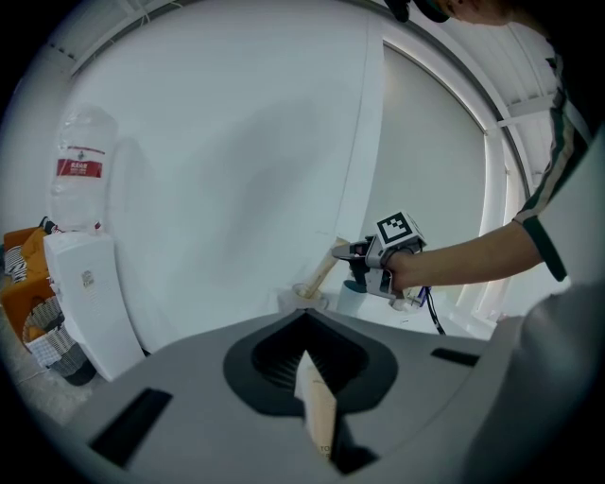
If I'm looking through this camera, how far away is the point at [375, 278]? 25.2 centimeters.
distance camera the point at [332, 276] 48.2 centimeters.
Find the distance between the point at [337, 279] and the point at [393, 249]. 28.6 centimeters.
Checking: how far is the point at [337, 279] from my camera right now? 48.6 centimeters.
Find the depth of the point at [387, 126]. 53.8 centimeters.
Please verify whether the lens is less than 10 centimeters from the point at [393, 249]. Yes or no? No.
